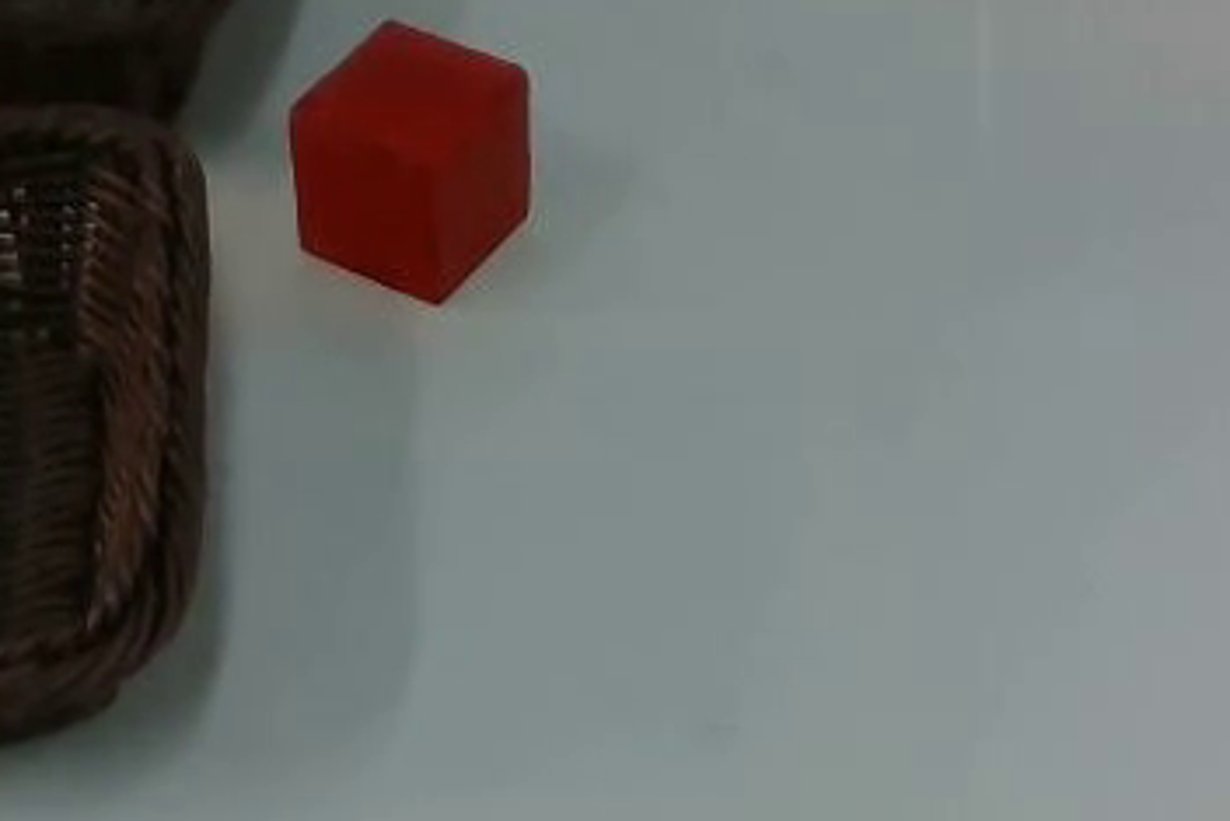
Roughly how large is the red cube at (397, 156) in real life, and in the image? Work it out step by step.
Real size ~ 7.4 cm
Endpoints: (290, 118), (530, 203)
Apparent size = sqrt((530 - 290)**2 + (203 - 118)**2) = 255 px
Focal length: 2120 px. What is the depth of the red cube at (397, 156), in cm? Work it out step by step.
Depth = focal length * real size / apparent size = 2120 * 7.4 / 255 = 61.5 cm
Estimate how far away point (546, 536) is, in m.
0.53
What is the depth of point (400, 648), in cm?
51.2
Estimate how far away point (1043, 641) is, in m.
0.50
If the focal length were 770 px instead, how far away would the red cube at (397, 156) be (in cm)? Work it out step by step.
Depth = focal length * real size / apparent size = 770 * 7.4 / 255 = 22.3 cm
